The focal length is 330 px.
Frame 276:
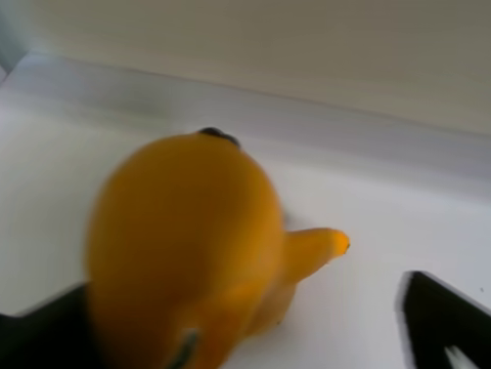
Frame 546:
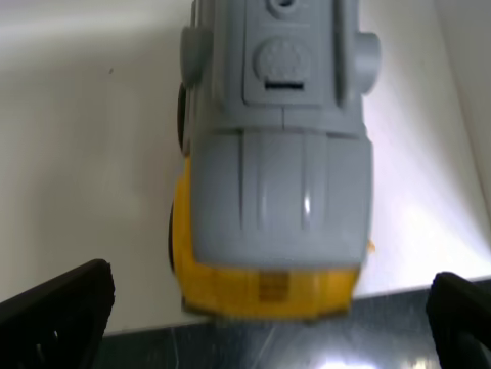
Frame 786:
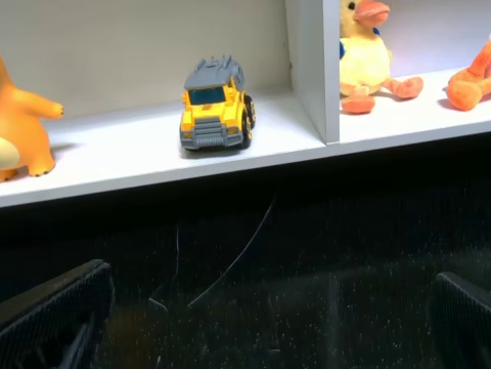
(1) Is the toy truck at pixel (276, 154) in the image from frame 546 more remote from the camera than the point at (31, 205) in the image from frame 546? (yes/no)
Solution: no
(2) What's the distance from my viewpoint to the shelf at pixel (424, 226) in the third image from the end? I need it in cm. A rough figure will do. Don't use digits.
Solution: twenty-one centimetres
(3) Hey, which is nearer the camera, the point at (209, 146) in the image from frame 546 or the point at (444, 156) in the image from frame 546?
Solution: the point at (209, 146) in the image from frame 546
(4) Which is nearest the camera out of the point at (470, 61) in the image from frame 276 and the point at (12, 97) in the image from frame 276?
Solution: the point at (470, 61) in the image from frame 276
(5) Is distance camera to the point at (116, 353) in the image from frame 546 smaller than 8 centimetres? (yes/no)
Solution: no
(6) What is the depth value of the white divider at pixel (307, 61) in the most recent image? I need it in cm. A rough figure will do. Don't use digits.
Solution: thirty-three centimetres
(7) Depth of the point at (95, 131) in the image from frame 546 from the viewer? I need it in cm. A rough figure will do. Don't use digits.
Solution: fourteen centimetres
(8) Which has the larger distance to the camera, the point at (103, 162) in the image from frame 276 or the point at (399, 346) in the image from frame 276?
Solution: the point at (103, 162) in the image from frame 276
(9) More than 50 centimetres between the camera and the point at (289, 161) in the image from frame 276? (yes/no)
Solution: no
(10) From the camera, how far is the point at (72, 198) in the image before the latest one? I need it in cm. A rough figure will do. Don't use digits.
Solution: thirteen centimetres
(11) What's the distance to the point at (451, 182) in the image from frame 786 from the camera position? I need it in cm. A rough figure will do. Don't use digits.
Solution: thirty-seven centimetres
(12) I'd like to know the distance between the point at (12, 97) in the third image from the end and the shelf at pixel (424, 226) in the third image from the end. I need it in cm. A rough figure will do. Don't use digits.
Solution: thirty-two centimetres
